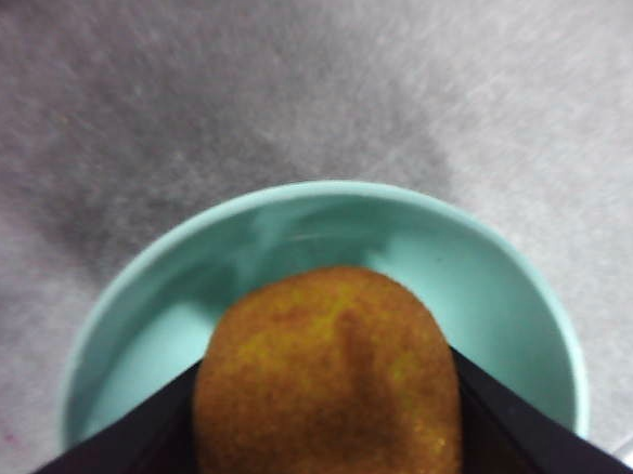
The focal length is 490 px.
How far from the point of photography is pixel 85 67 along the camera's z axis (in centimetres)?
15.1

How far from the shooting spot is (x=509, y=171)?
165 millimetres

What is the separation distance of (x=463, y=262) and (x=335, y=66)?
7.3 centimetres

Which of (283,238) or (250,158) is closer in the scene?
(283,238)

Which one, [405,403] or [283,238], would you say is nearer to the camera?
[405,403]

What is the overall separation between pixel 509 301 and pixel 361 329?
8.0 centimetres

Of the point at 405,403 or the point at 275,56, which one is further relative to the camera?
the point at 275,56

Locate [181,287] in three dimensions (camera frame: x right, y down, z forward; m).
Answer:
(-0.036, 0.013, 0.131)

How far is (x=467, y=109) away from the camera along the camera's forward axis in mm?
161

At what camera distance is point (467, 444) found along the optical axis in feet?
0.32

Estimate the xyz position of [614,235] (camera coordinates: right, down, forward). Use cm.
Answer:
(10.5, -0.1, 17.2)

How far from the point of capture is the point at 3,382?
16.6 centimetres

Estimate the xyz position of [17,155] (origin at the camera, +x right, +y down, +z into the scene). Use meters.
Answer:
(-0.091, -0.025, 0.154)

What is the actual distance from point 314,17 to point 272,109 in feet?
0.10

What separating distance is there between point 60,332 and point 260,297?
4.09 inches

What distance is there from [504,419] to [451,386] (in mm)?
10

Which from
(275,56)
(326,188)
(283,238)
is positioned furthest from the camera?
(275,56)

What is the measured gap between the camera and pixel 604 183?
0.17 m

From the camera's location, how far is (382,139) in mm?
160

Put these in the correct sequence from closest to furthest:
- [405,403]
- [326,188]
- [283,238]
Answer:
1. [405,403]
2. [326,188]
3. [283,238]

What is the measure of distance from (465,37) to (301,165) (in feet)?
0.22

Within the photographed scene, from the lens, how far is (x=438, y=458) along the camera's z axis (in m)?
0.08

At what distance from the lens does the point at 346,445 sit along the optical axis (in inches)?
3.01
